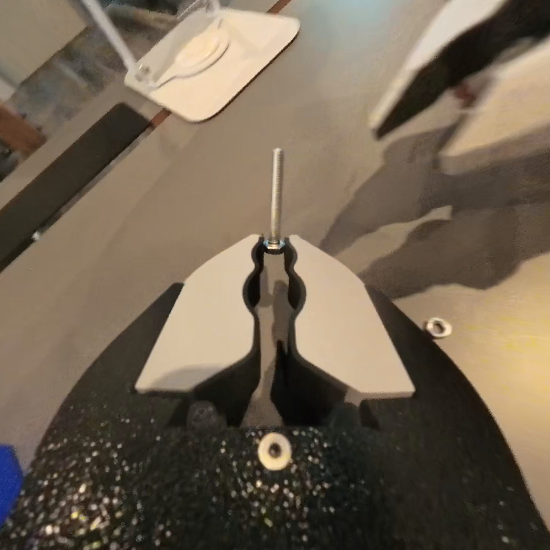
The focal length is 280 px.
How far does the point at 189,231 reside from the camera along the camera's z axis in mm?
236

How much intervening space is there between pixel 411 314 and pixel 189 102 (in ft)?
1.033

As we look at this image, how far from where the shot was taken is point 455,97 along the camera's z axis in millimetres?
202

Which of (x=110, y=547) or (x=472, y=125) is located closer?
(x=110, y=547)

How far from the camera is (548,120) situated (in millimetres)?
62

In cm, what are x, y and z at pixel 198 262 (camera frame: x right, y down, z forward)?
(-6.1, -1.1, 22.0)

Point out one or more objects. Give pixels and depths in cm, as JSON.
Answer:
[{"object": "loose nut", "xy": [437, 328], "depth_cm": 15.3}]

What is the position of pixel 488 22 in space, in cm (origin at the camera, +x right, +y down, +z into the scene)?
(6.6, -7.8, 8.2)

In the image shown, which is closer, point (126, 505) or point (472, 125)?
point (126, 505)

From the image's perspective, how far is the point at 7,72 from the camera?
2.398m

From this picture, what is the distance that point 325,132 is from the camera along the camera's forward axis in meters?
0.229

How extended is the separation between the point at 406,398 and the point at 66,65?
355.1 cm

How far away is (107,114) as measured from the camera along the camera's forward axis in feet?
1.184

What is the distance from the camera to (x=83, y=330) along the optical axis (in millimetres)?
232

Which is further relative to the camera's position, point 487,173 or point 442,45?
point 487,173

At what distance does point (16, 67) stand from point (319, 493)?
12.837 feet

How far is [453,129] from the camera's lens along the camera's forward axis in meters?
0.188

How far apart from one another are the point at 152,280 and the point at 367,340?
0.646 feet
